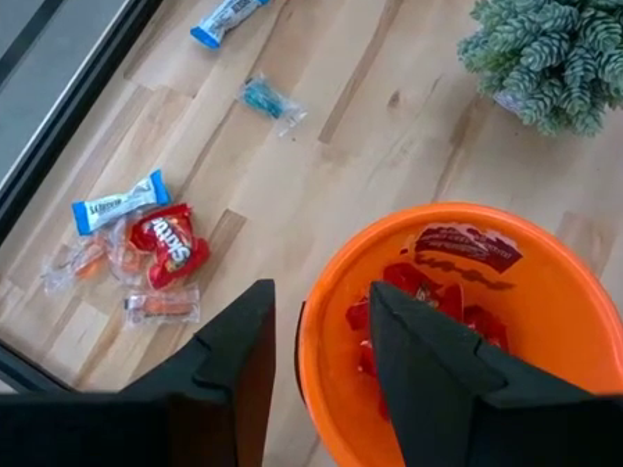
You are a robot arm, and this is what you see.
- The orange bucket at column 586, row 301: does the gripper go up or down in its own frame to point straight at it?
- Down.
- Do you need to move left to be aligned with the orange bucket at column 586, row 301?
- No.
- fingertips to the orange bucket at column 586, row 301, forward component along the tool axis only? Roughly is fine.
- 0.11 m.
